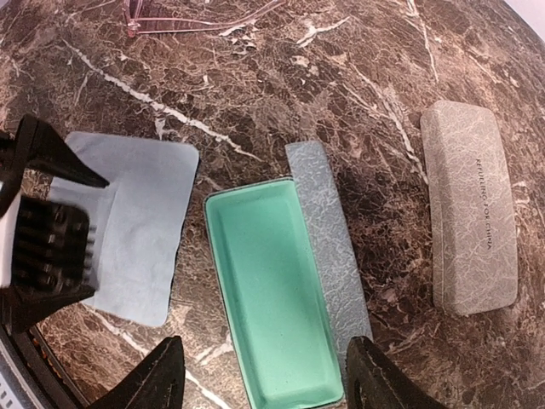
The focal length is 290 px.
**Question:** Checking: how far is pixel (282, 379) from my camera right now? Use cm.
**Answer:** 18.1 cm

**Question:** distance camera pixel (185, 61)
Use cm.
**Answer:** 23.1 cm

**Question:** So how far away from us is pixel (106, 386) in this picture? Use cm.
**Answer:** 18.0 cm

**Question:** distance from pixel (477, 357) to pixel (106, 386)? Use cm.
**Answer:** 31.0 cm

